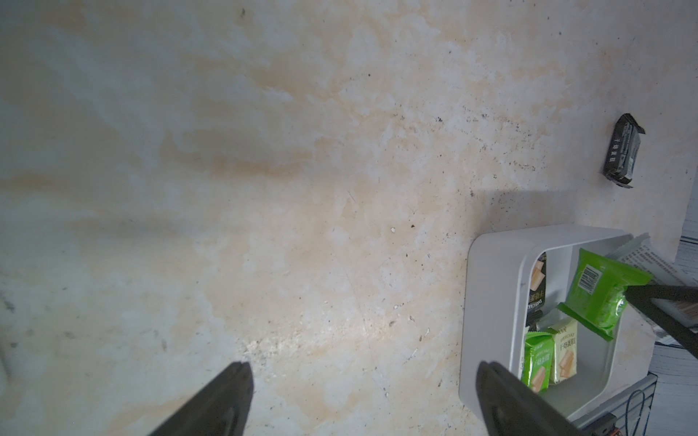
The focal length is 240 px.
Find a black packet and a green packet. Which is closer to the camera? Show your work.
Black packet: pixel (624, 147), depth ≈ 30.7 cm
Green packet: pixel (594, 303), depth ≈ 23.0 cm
Compare the depths: 23.0 < 30.7
Closer: green packet
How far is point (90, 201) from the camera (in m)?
0.123
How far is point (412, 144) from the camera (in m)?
0.196
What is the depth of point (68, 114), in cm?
11.6
